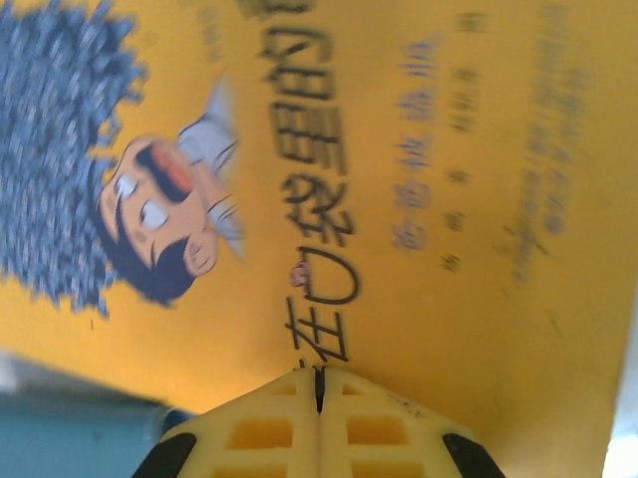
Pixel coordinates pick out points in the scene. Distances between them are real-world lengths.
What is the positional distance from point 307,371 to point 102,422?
0.285ft

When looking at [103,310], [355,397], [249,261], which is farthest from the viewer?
[103,310]

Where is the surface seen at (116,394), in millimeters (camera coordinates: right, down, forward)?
(-68, 51, 131)

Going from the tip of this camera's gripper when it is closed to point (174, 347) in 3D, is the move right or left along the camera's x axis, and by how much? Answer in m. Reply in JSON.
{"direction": "left", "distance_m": 0.043}

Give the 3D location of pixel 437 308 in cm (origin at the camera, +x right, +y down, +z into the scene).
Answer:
(2.6, 1.4, 8.7)

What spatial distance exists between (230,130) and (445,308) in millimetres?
64

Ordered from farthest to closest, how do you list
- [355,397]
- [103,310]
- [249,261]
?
1. [103,310]
2. [249,261]
3. [355,397]

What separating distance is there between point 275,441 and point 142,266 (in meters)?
0.07

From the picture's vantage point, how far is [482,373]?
8.7 cm

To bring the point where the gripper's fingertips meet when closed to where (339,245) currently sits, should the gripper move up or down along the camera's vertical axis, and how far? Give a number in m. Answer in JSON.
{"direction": "up", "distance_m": 0.035}

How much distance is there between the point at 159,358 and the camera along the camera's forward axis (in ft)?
0.39

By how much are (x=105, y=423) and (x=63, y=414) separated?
22 mm

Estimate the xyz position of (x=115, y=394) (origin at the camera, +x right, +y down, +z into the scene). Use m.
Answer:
(-0.069, 0.051, 0.131)

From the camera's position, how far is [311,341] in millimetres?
98

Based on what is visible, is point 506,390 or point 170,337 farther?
point 170,337

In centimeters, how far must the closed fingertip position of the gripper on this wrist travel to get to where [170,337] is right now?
4.9

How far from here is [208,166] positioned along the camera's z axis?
0.10 m

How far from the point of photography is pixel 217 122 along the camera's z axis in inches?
3.68

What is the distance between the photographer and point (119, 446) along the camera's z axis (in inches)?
4.96

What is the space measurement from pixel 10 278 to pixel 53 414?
0.05 metres

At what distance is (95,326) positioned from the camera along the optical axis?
125 mm

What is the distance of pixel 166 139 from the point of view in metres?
0.10

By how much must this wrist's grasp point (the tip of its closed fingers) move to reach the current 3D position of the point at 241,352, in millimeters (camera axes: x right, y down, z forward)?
(-22, -6, 13)

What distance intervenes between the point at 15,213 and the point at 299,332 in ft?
0.34

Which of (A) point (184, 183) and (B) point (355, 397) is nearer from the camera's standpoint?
(B) point (355, 397)

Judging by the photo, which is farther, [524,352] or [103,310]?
[103,310]

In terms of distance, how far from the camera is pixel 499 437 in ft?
0.29
